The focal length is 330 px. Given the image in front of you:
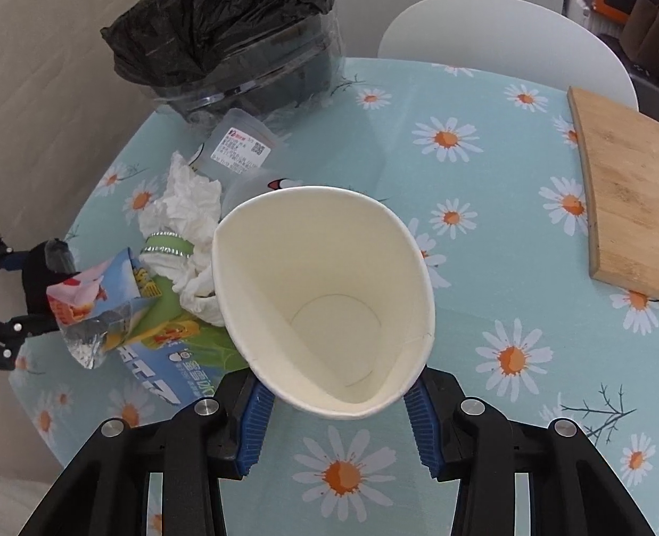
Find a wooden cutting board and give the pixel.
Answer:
(655, 208)

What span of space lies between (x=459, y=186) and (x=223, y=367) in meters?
0.22

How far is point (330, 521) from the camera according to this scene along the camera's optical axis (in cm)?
16.4

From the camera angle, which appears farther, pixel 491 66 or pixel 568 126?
pixel 491 66

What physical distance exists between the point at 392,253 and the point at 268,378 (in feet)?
0.17

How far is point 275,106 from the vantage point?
28.5 cm

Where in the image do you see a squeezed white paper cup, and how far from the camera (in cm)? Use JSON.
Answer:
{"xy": [325, 299], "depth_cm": 11.6}

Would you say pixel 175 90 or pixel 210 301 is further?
pixel 175 90

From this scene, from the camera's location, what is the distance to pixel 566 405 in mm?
161

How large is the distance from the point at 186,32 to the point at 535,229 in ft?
1.01

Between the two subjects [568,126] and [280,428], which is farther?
[568,126]

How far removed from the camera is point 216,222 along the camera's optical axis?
0.21 m

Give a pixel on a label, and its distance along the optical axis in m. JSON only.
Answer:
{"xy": [240, 155], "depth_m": 0.231}

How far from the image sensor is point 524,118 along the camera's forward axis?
0.894ft

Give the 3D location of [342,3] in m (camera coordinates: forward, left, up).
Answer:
(1.006, -0.048, 1.066)

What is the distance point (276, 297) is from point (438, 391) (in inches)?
2.43

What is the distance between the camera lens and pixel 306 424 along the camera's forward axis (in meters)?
0.20

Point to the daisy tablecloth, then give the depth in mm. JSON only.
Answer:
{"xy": [495, 256], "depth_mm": 219}

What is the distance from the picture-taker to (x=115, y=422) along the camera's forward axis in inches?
2.50

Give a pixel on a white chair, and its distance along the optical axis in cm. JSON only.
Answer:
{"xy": [501, 43], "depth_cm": 32.9}

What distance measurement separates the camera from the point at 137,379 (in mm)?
235

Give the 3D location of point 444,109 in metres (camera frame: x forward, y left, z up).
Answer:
(0.297, -0.119, 0.164)
